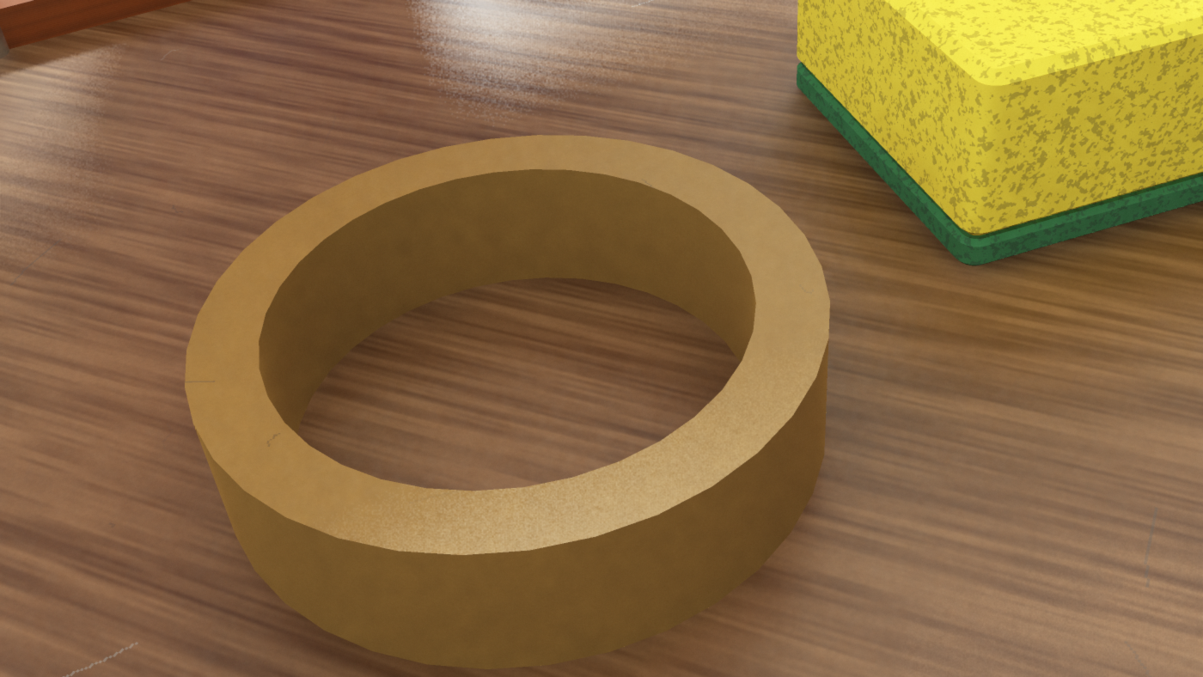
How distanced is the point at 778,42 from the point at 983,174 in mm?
93

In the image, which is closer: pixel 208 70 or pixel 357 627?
pixel 357 627

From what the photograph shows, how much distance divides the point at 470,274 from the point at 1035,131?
10.2cm

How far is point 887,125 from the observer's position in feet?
0.85

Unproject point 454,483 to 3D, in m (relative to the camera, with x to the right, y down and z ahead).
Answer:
(-0.023, 0.023, 0.217)

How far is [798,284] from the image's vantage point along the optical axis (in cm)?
21.0

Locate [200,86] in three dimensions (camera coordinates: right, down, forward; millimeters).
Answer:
(-93, -59, 321)

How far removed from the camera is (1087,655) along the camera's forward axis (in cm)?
18.4

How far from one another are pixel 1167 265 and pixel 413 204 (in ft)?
0.44

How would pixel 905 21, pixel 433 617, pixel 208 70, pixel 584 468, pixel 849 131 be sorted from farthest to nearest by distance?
1. pixel 208 70
2. pixel 849 131
3. pixel 905 21
4. pixel 584 468
5. pixel 433 617

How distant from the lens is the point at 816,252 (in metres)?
0.25

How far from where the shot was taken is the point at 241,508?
192mm

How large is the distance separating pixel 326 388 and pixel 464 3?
0.14 metres

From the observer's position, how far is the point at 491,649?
0.612 ft

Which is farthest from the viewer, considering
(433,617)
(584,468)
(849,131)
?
(849,131)

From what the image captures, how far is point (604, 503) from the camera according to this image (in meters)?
0.18

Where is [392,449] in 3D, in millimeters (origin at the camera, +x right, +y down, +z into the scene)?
(-34, 18, 224)

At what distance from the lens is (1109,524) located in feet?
0.66

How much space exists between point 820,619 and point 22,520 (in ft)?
0.41

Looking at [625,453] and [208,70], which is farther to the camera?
[208,70]

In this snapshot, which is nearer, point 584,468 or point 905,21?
point 584,468

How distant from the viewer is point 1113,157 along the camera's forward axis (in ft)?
0.79
